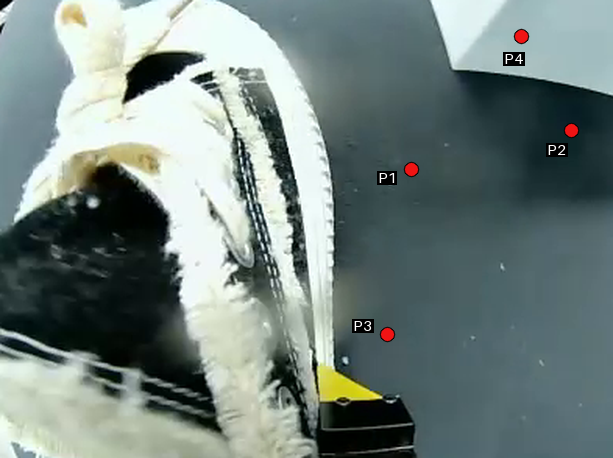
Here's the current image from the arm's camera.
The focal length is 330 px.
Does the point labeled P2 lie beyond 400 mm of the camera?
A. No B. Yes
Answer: A
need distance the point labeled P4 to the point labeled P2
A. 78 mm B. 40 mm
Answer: A
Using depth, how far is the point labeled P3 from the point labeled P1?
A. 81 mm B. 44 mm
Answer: A
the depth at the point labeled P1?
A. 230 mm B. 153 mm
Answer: B
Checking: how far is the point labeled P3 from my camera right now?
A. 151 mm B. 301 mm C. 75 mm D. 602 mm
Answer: A
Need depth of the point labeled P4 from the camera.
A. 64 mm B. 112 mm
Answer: B
